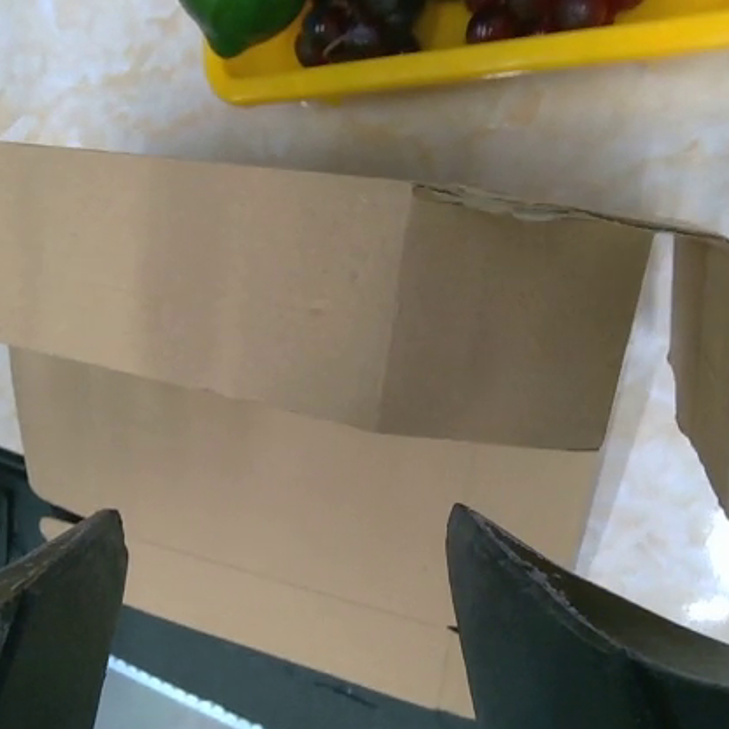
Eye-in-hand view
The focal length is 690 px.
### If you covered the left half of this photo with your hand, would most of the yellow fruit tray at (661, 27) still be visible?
yes

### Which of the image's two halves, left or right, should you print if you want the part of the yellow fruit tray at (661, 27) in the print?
right

